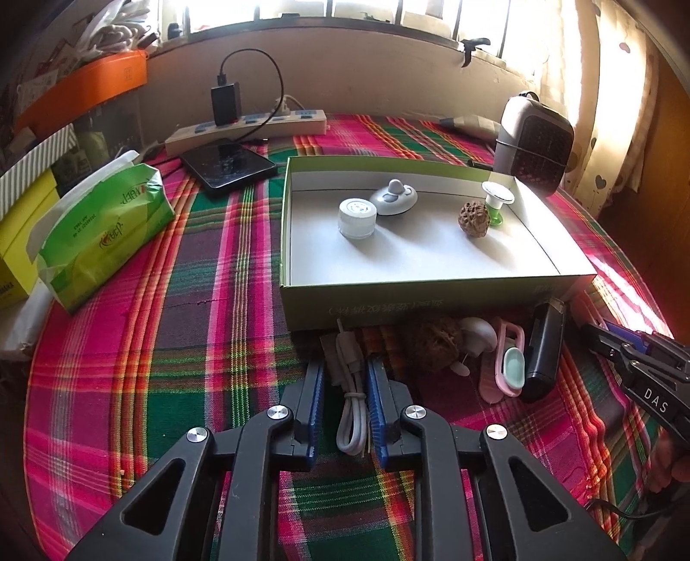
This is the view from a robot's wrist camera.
the spot at pixel (301,239) depth from viewpoint: 18.3 centimeters.
the spot at pixel (252,410) depth from viewpoint: 11.2 centimeters.
the spot at pixel (506,231) depth from viewpoint: 21.8 centimeters.
the spot at pixel (478,212) depth from viewpoint: 18.5 centimeters.
the spot at pixel (436,168) depth from viewpoint: 22.1 centimeters.
the spot at pixel (270,354) depth from viewpoint: 13.1 centimeters.
estimated 3D distance, the spot at pixel (506,231) to the spot at pixel (301,239): 19.2 centimeters.
the spot at pixel (143,164) observed depth: 16.8 centimeters.
